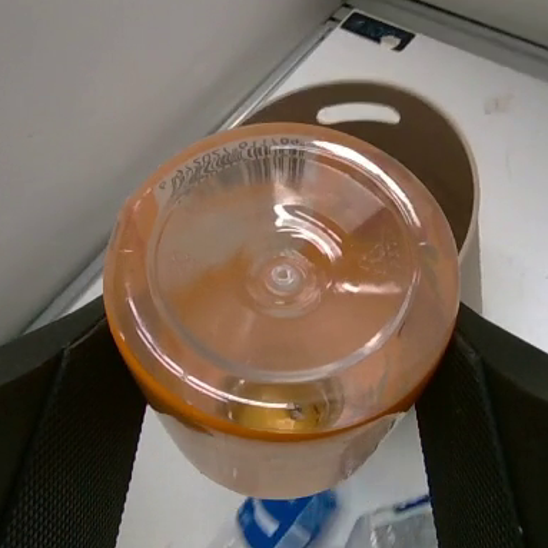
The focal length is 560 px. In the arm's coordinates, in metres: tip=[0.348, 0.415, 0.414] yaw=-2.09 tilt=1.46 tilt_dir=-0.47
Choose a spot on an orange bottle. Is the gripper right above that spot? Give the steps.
Orange bottle: pixel (279, 275)
Going straight down, the gripper lands at: (284, 281)
Gap right in the image ≈ 0.016 m
Gap up in the image ≈ -0.018 m
Image right, in the arm's axes = (cos(yaw), sin(yaw)) = (cos(-2.09), sin(-2.09)) = (-0.496, -0.868)
Image up, in the arm's axes = (-sin(yaw), cos(yaw)) = (0.868, -0.496)
Move = gap right × image right + gap up × image up = 0.016 × (-0.496, -0.868) + (-0.018) × (0.868, -0.496) = (-0.024, -0.005) m
Target = tip + move = (0.348, 0.415) + (-0.024, -0.005) = (0.324, 0.410) m
Length of the move = √((-0.024)² + (-0.005)²) = 0.025 m
Lined up (within 0.02 m)? 0.025 ≥ 0.02, so no
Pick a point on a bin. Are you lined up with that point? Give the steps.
Bin: pixel (439, 146)
Going straight down, the gripper lands at: (284, 281)
Gap right in the image ≈ 0.034 m
Gap up in the image ≈ 0.170 m
Image right, in the arm's axes = (cos(yaw), sin(yaw)) = (cos(-2.09), sin(-2.09)) = (-0.496, -0.868)
Image up, in the arm's axes = (-sin(yaw), cos(yaw)) = (0.868, -0.496)
Move = gap right × image right + gap up × image up = 0.034 × (-0.496, -0.868) + 0.170 × (0.868, -0.496) = (0.131, -0.114) m
Target = tip + move = (0.348, 0.415) + (0.131, -0.114) = (0.479, 0.301) m
Length of the move = √(0.131² + (-0.114)²) = 0.174 m
Lined up (within 0.02 m)? 0.174 ≥ 0.02, so no
